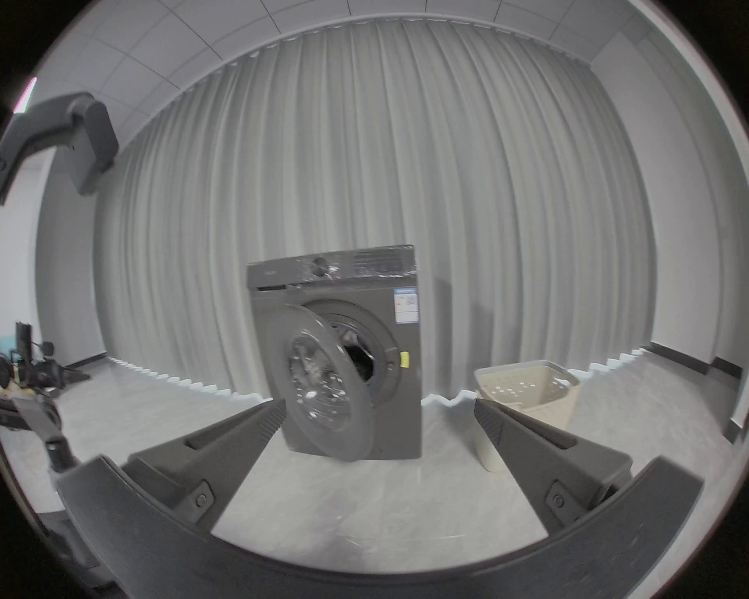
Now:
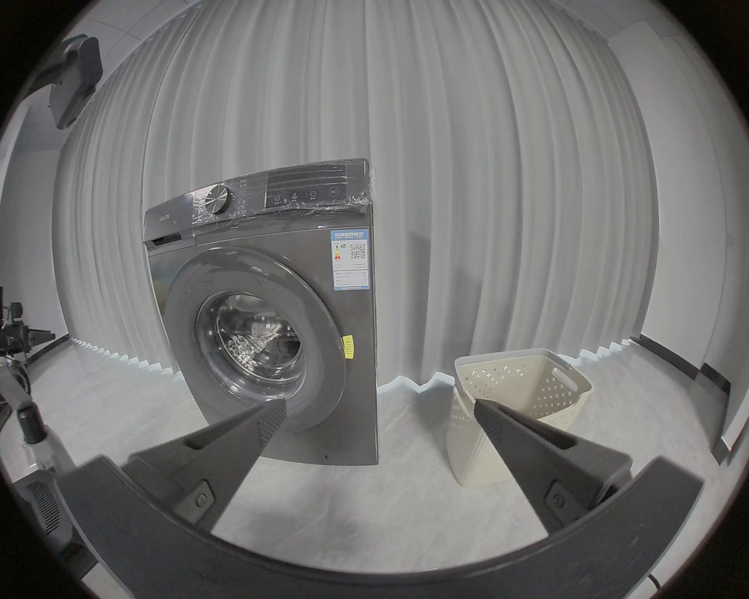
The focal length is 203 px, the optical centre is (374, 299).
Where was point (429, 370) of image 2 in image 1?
[457, 386]
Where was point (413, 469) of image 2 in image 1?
[448, 461]
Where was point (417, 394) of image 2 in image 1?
[447, 408]
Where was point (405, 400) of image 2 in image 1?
[439, 412]
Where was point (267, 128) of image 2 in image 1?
[321, 199]
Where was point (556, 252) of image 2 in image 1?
[554, 280]
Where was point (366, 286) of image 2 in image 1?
[416, 321]
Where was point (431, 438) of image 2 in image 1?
[461, 439]
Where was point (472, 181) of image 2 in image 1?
[480, 235]
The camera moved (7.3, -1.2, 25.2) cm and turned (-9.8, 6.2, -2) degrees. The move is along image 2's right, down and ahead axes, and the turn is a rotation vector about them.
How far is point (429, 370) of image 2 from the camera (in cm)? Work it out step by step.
In image 1: (457, 386)
Lens distortion: too large to triangulate
Estimated depth ~ 94.8 cm
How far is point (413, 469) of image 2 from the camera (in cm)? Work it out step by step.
In image 1: (448, 461)
Lens distortion: too large to triangulate
Estimated depth ~ 53.5 cm
